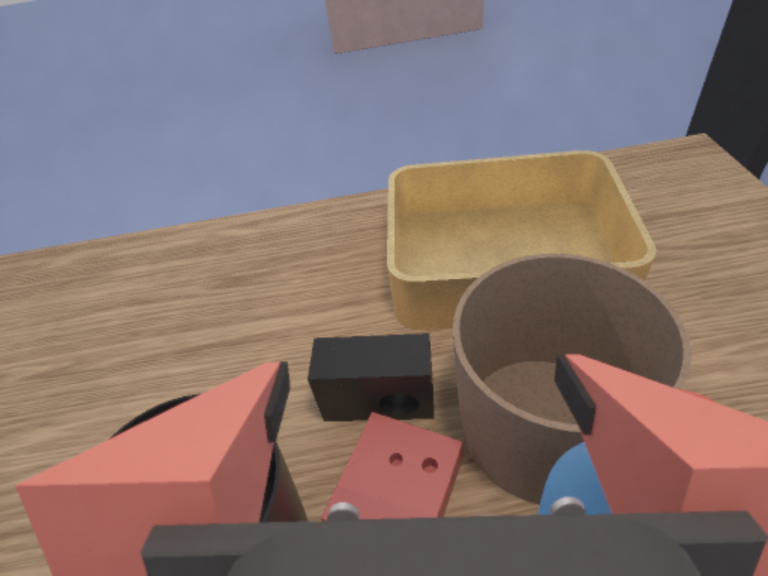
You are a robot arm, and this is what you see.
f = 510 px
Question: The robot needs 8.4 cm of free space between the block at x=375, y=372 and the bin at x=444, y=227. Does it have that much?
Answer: Nope.

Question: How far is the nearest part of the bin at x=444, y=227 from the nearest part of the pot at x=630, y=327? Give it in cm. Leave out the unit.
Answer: 3.1

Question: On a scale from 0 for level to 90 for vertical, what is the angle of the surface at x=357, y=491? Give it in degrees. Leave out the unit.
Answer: 0

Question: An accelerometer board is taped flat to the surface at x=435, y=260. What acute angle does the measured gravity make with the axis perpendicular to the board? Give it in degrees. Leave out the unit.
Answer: 0

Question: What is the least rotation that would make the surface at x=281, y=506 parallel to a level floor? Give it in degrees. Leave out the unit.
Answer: 88

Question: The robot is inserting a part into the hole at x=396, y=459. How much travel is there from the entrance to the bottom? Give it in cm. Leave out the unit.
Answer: 1.0

